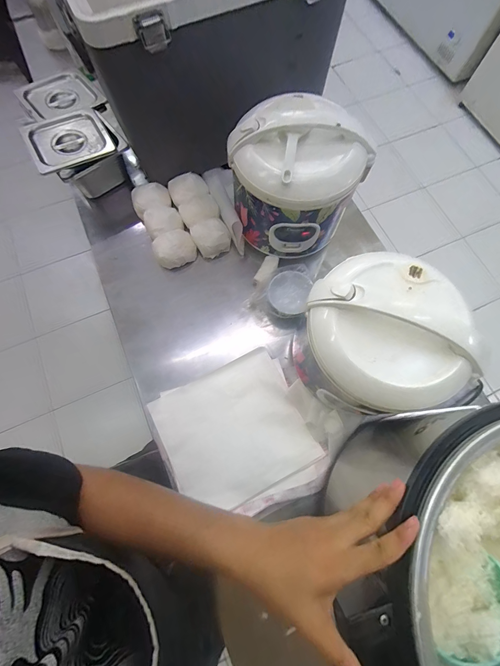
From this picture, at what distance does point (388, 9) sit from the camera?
1642 millimetres

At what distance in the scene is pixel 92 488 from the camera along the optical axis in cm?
33.8

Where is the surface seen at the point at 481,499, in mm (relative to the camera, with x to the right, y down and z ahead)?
(224, 161, 283)

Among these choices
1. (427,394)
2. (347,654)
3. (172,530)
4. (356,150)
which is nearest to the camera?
(347,654)

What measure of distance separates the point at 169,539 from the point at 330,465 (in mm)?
342

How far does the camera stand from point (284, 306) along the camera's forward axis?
64.8 centimetres

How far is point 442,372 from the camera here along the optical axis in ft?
1.366

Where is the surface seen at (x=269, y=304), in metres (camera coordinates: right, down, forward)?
(0.043, -0.063, 0.653)

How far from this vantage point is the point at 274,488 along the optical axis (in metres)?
0.553

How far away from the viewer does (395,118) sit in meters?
1.859

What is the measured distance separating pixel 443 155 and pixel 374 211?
0.477m

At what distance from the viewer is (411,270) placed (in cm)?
45.2

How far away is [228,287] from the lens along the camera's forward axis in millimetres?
693

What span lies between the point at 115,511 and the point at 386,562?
27.2cm

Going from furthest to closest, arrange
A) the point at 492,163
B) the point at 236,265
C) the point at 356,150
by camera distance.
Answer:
the point at 492,163
the point at 236,265
the point at 356,150

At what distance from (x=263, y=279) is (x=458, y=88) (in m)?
2.221

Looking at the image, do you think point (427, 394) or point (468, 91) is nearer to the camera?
point (427, 394)

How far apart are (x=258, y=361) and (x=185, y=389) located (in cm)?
16.4

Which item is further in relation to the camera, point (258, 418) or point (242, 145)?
point (258, 418)

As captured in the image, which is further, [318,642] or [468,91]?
[468,91]

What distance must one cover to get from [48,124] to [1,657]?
0.886 meters

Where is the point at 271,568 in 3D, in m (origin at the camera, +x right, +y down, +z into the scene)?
(0.021, 0.224, 0.279)

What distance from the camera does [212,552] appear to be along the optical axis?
0.293 m
